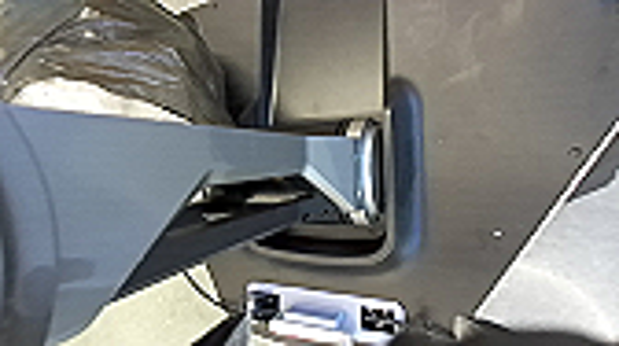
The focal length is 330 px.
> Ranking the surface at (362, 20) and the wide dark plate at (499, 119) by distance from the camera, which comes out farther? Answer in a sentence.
For the surface at (362, 20) versus the wide dark plate at (499, 119), the deeper object is the surface at (362, 20).
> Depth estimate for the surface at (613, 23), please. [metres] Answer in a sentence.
The z-distance from the camera to the surface at (613, 23) is 0.311 metres.
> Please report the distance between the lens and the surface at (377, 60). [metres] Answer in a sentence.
The distance from the camera to the surface at (377, 60) is 0.441 metres.
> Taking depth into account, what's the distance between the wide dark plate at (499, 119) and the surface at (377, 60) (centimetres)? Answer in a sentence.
Taking depth into account, the wide dark plate at (499, 119) and the surface at (377, 60) are 17.1 centimetres apart.
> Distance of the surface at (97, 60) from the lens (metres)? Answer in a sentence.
Looking through the camera, the surface at (97, 60) is about 0.291 metres away.
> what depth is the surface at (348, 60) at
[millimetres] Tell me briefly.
The depth of the surface at (348, 60) is 468 millimetres.
